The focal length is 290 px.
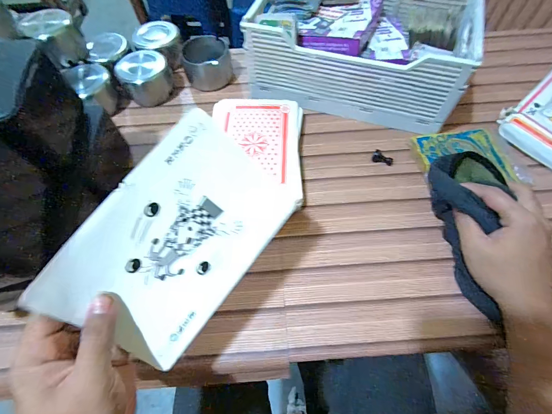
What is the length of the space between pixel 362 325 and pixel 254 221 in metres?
0.174

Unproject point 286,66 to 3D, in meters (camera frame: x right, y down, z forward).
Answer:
(0.017, -0.214, 0.441)

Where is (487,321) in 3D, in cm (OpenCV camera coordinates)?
(22.5, 12.2, 30.9)

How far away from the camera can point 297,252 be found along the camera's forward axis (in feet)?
1.176

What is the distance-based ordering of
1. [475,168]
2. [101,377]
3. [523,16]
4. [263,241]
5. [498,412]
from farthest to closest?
[523,16] > [475,168] > [498,412] > [263,241] > [101,377]

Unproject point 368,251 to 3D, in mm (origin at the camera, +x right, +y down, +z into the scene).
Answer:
(115, 55, 362)

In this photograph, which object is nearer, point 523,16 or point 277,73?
point 277,73

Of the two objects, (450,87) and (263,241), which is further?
(450,87)

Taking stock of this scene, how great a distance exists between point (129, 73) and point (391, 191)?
17.47 inches

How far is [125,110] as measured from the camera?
48.7 cm

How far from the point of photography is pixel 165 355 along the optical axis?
0.793 ft

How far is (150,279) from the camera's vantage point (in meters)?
0.238

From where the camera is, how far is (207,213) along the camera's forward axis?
0.252 metres

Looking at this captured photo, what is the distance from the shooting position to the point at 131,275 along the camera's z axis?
0.762ft

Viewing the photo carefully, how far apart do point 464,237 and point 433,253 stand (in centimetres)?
5.1

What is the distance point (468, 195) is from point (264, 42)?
0.334m

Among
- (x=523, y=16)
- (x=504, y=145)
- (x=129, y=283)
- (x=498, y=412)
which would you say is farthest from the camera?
(x=523, y=16)

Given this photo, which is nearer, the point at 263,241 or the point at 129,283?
the point at 129,283

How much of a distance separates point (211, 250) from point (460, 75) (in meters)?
0.362

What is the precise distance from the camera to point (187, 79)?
513 millimetres

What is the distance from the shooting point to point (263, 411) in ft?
1.426

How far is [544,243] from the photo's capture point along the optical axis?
0.932ft

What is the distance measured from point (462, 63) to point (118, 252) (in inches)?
16.64
